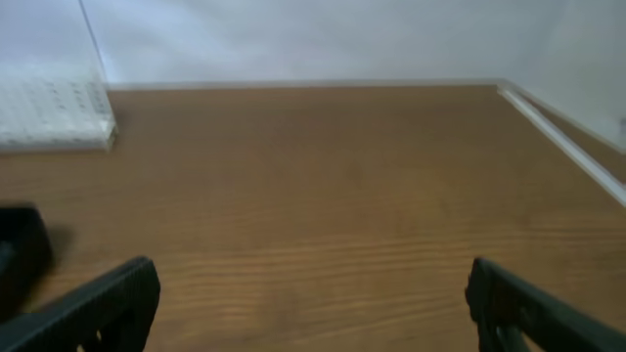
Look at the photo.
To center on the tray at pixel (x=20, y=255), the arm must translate left.
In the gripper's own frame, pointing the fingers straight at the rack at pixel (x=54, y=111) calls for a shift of 31.1 cm to the left and 3.5 cm down.
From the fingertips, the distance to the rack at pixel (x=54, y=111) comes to 42.7 cm.
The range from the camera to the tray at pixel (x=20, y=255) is 23.2 cm.
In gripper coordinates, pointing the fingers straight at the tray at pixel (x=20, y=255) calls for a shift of 21.5 cm to the left and 8.5 cm down.
